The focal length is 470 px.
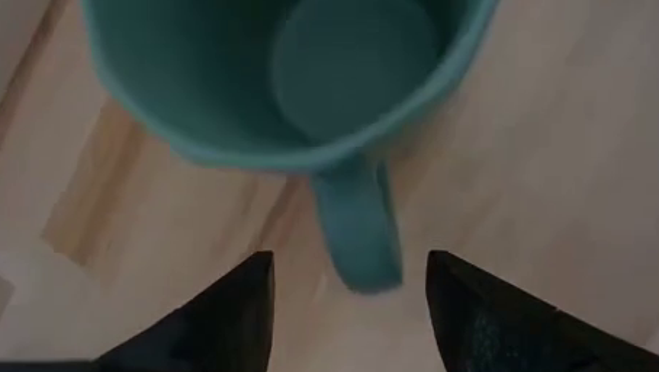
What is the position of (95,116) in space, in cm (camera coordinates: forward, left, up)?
(20.9, 10.7, 3.1)

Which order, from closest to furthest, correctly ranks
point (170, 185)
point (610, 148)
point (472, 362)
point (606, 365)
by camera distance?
point (606, 365) → point (472, 362) → point (610, 148) → point (170, 185)

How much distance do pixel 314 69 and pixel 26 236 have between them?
157 millimetres

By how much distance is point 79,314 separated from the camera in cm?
21.0

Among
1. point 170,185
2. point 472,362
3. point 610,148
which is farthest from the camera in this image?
point 170,185

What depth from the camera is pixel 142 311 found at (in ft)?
0.668

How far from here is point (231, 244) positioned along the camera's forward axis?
0.196m

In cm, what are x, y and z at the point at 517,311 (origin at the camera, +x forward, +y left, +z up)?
(7.5, -3.0, -2.0)

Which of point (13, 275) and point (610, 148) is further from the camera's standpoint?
point (13, 275)

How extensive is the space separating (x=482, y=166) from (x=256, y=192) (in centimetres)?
8.9

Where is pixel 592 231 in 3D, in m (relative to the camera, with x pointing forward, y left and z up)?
(0.169, -0.093, -0.016)

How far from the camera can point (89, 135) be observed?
21.0 centimetres

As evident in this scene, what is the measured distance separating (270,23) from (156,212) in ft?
0.309

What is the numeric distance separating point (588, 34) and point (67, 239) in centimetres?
23.1

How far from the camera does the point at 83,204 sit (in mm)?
210

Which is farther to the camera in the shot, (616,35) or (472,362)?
(616,35)

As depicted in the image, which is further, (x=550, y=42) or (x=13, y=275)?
(x=13, y=275)

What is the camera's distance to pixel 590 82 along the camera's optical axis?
0.170 meters

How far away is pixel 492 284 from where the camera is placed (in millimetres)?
87

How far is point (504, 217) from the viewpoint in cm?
17.5

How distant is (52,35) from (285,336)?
0.174 m

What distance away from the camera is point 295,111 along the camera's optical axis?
0.185 metres

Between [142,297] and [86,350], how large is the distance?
1.56 inches
